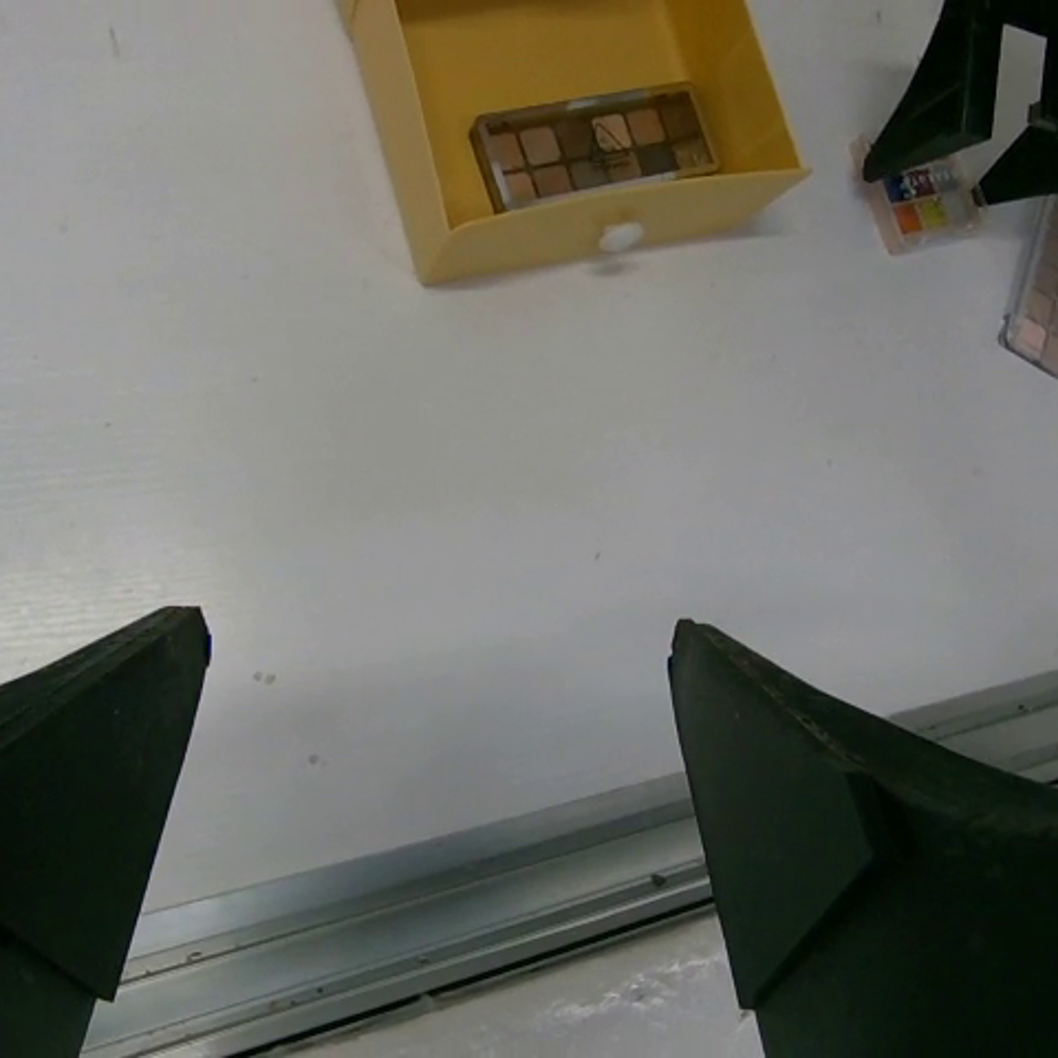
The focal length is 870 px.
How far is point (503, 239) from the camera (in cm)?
37.9
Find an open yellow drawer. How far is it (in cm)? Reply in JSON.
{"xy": [512, 247], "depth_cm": 39.4}
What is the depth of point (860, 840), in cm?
7.7
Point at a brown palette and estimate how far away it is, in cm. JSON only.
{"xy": [598, 148], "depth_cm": 44.0}
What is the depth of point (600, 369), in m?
0.430
